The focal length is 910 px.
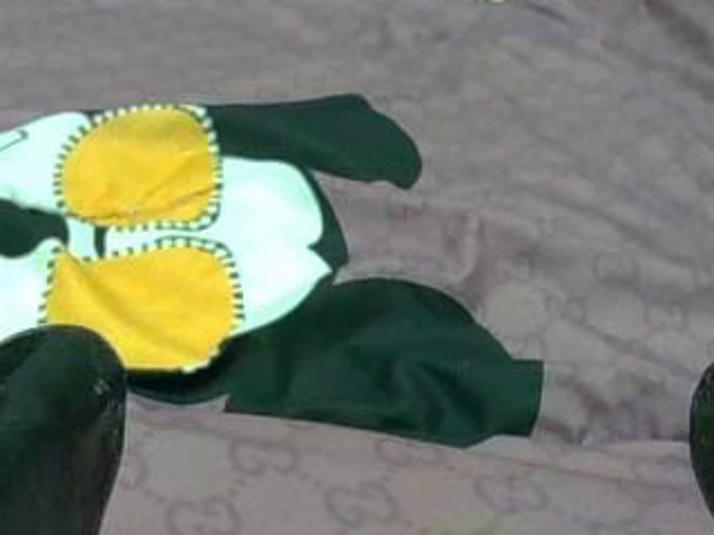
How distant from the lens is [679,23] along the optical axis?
604 mm

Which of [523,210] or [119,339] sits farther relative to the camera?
[523,210]

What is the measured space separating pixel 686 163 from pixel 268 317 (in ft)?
0.776

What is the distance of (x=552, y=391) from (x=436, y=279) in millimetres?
64

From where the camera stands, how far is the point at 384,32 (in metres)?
0.537

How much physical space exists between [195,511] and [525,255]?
172 millimetres

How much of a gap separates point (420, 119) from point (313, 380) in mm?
203

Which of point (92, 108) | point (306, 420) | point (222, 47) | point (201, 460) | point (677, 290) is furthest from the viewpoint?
point (222, 47)

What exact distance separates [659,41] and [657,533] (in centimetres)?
42.2

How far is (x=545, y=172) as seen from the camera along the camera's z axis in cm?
41.2

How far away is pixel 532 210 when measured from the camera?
0.381m

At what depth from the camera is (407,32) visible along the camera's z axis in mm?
540

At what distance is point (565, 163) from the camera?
42.1cm

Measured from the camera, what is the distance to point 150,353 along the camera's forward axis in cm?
27.9

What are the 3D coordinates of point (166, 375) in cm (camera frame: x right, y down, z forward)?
(-5.8, 3.3, 27.5)

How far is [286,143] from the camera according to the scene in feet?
1.281

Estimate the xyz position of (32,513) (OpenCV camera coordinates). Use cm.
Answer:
(-2.6, 2.0, 7.2)

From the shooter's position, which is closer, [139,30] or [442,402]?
[442,402]

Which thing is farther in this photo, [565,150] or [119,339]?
[565,150]

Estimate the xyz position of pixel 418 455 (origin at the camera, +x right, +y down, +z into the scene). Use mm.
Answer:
(16, 49, 235)

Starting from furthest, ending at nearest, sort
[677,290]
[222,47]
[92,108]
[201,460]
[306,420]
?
[222,47]
[92,108]
[677,290]
[306,420]
[201,460]

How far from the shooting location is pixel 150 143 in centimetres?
37.8

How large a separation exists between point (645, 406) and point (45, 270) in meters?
0.201
